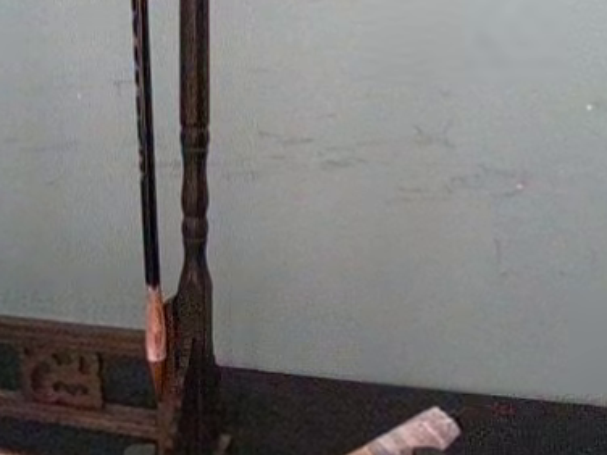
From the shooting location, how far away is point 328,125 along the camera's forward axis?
44.5cm

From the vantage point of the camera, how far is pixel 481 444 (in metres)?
0.406

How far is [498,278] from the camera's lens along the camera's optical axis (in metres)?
0.453

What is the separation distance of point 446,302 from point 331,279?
0.275 ft

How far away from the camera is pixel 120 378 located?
480mm

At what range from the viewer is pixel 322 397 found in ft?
1.498

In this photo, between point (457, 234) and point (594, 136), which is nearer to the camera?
point (594, 136)

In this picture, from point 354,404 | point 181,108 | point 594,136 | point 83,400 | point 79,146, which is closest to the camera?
point 181,108

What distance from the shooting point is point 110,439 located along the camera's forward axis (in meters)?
0.381

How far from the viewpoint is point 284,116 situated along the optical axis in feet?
1.472

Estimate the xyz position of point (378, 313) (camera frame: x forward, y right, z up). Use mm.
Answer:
(475, 55, -65)

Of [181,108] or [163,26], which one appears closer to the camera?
[181,108]

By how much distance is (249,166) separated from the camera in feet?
1.518

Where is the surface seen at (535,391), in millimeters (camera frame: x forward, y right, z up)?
(470, 168, -120)

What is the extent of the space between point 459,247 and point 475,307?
0.046 meters

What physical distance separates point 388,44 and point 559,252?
18.1cm

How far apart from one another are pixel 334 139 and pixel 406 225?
0.256 feet

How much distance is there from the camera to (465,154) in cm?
43.5

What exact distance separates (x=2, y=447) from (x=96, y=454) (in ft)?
0.201

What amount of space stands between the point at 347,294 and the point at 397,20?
7.58 inches

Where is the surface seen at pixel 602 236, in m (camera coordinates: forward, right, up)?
(0.434, 0.197, -0.006)

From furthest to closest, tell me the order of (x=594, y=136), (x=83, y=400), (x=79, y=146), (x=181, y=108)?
1. (x=79, y=146)
2. (x=594, y=136)
3. (x=83, y=400)
4. (x=181, y=108)

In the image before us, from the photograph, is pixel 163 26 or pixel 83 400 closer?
pixel 83 400
